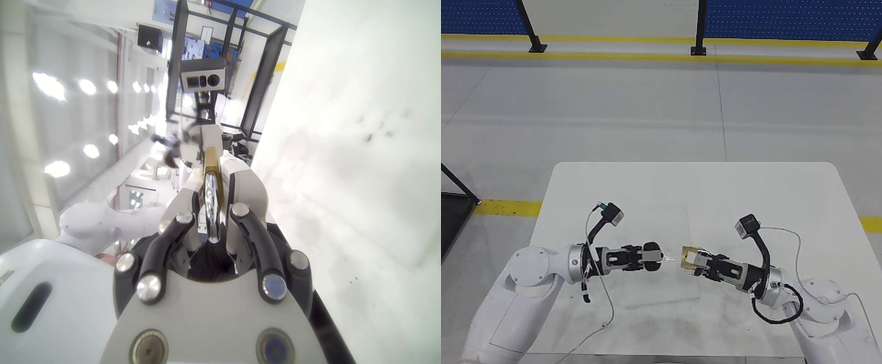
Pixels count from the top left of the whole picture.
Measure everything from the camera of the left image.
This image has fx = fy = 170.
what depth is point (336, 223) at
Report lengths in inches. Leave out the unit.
9.3
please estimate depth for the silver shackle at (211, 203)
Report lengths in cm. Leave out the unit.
10.5
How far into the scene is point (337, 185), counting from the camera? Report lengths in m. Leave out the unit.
0.244
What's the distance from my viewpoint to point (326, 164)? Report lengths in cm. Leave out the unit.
27.2
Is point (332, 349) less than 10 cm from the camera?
no
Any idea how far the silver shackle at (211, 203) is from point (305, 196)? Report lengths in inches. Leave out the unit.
10.5
